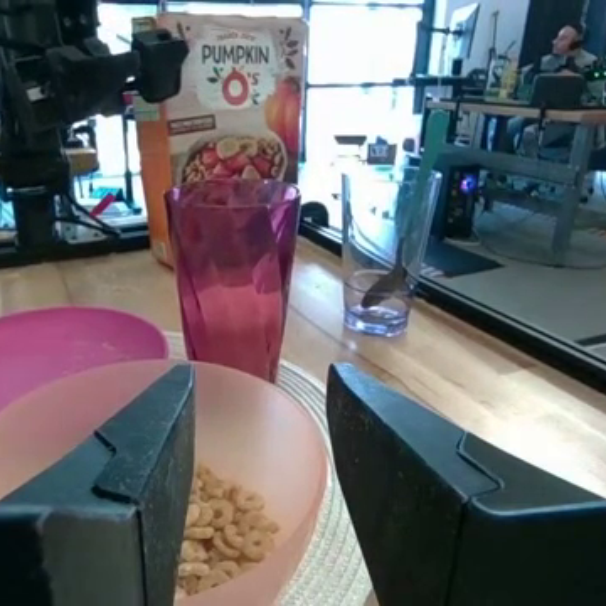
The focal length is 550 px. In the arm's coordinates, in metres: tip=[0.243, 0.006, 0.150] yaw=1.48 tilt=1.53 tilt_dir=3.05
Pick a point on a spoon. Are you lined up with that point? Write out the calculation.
Spoon: pixel (388, 283)
Where the gripper would land, going straight down: below the picture
Error right in the picture ~ 0.137 m
Error up in the picture ~ 0.362 m
Picture right, in the arm's axes = (cos(yaw), sin(yaw)) = (cos(1.48), sin(1.48)) = (0.091, 0.996)
Picture up, in the arm's axes = (-sin(yaw), cos(yaw)) = (-0.996, 0.091)
Move = error right * picture right + error up * picture up = 0.137 * (0.091, 0.996) + 0.362 * (-0.996, 0.091) = (-0.348, 0.169) m
Goal = tip + move = (0.243, 0.006) + (-0.348, 0.169) = (-0.105, 0.175) m
Distance to move = sqrt((-0.348)**2 + 0.169**2) = 0.387 m
Lined up (within 0.02 m)? 0.387 >= 0.02, so no
